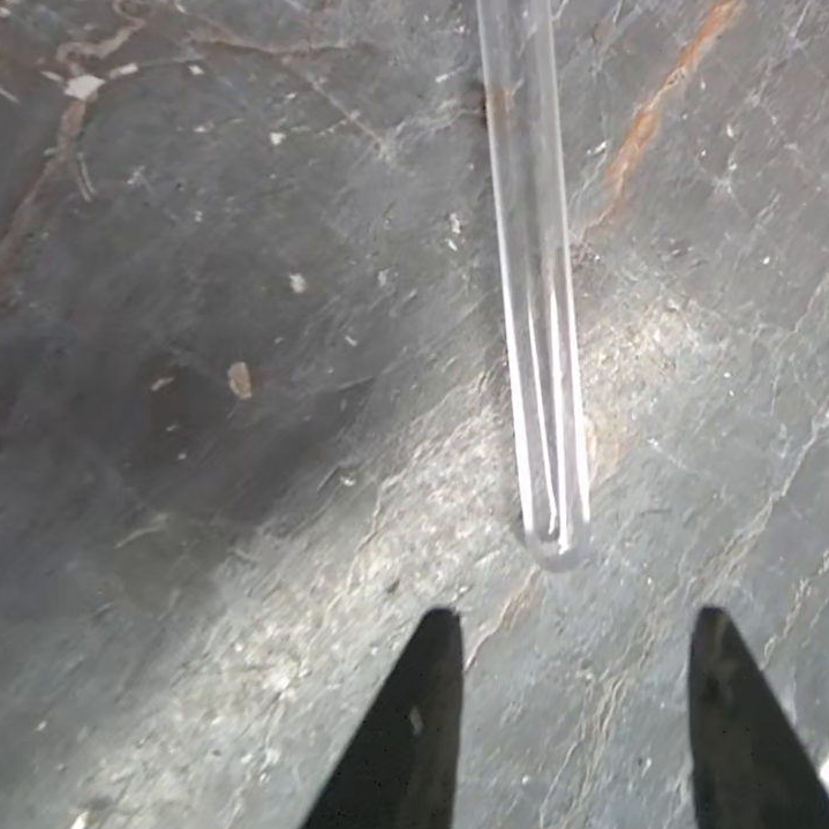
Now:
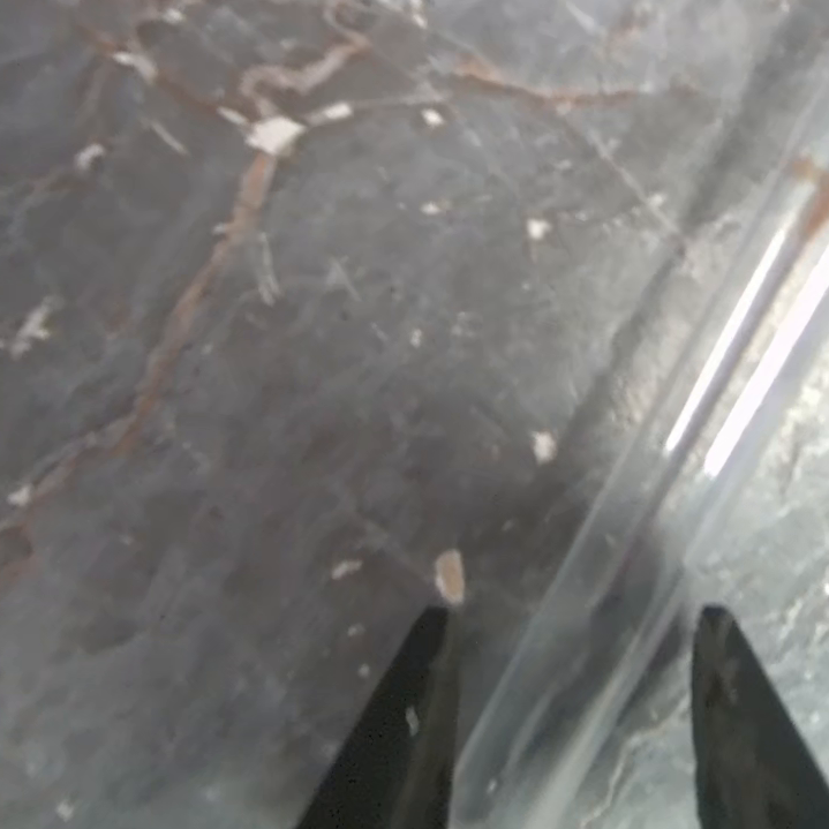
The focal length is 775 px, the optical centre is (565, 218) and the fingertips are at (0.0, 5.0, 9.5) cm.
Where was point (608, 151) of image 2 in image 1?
[319, 85]
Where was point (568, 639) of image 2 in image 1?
[332, 412]
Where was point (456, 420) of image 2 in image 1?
[232, 270]
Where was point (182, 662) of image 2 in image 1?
[40, 466]
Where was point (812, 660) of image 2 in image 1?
[502, 411]
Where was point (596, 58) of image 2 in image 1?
[304, 27]
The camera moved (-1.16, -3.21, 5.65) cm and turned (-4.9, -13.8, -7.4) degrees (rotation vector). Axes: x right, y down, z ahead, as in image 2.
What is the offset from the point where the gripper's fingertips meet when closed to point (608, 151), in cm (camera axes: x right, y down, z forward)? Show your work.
Same point in image 1: (319, 85)
Lens distortion: small
Corrected for the turn = (319, 85) rotated by (4.9, 13.8, 7.4) degrees = (533, 4)
Shift in y = 4 - 151 = -147 px
Pixels from centre = 4 - 218 = -214 px
Depth = (focal length * move down - pixels from centre * move ahead) / shift = (775 * (-3.21) - (-214) * 5.65) / (-147) = (-2487.75 - (-1209.1)) / (-147) = -1278.65 / (-147) = 8.7 cm
Right of the camera = (x - centre x) * depth / focal length = (608 - 565) * 8.7 / 775 = 0.5 cm
Down from the camera = (y - centre y) * depth / focal length = (151 - 218) * 8.7 / 775 = -0.8 cm
From the fingertips = (right, down, depth) - fingertips = (0.5, -0.8, 8.7) - (0.0, 5.0, 9.5) = (0.5, -5.8, -0.8) cm
If I closed now, would that point be between the fingertips? no
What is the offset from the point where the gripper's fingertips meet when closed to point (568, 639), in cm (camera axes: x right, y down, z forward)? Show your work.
Same point in image 1: (332, 412)
Lens distortion: small
Corrected for the turn = (332, 412) rotated by (4.9, 13.8, 7.4) degrees = (510, 318)
Shift in y = 318 - 639 = -321 px
Pixels from centre = 318 - 218 = 100 px
Depth = (focal length * move down - pixels from centre * move ahead) / shift = (775 * (-3.21) - 100 * 5.65) / (-321) = (-2487.75 - 565) / (-321) = -3052.75 / (-321) = 9.5 cm
Right of the camera ≈ 0.0 cm
Down from the camera ≈ 4.9 cm
From the fingertips = (right, down, depth) - fingertips = (0.0, 4.9, 9.5) - (0.0, 5.0, 9.5) = (0.0, -0.1, 0.0) cm
If I closed now, would that point be between the fingertips? yes
